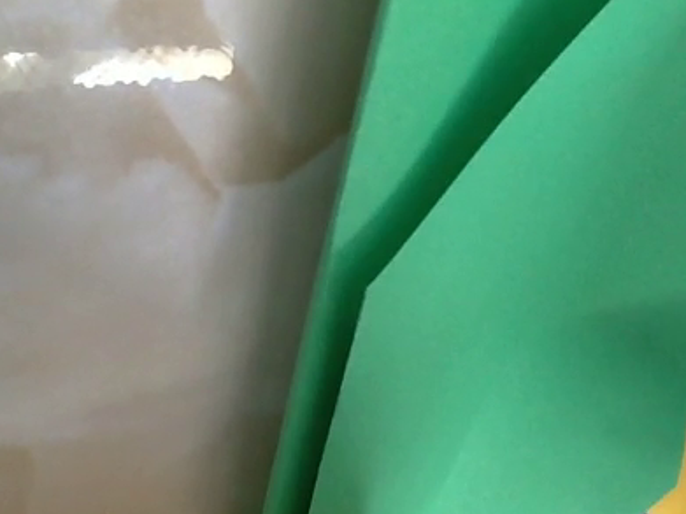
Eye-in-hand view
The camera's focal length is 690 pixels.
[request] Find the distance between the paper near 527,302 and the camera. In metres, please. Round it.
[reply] The depth is 0.10m.
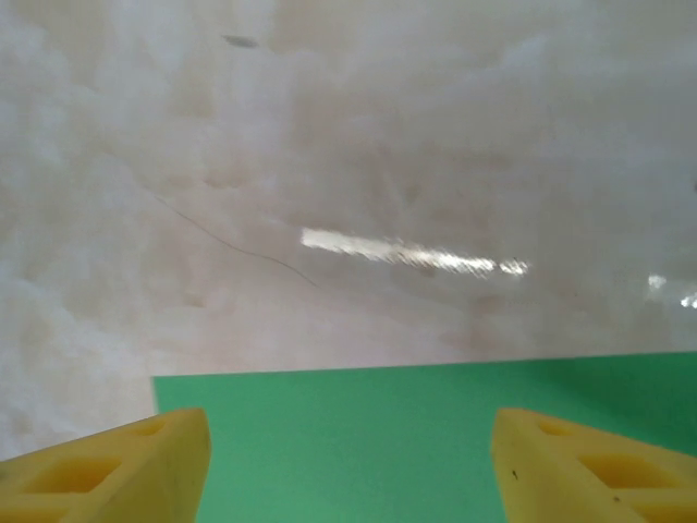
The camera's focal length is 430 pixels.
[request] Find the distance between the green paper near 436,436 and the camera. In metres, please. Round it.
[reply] The depth is 0.12m.
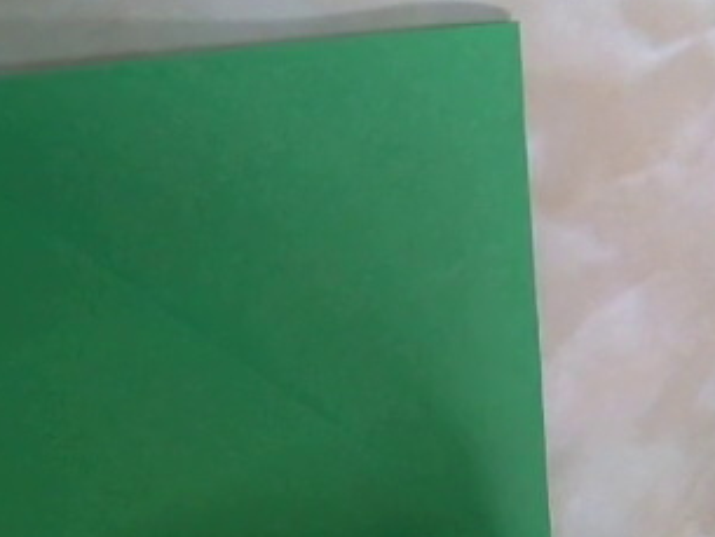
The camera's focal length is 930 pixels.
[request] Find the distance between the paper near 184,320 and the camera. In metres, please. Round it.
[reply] The depth is 0.07m.
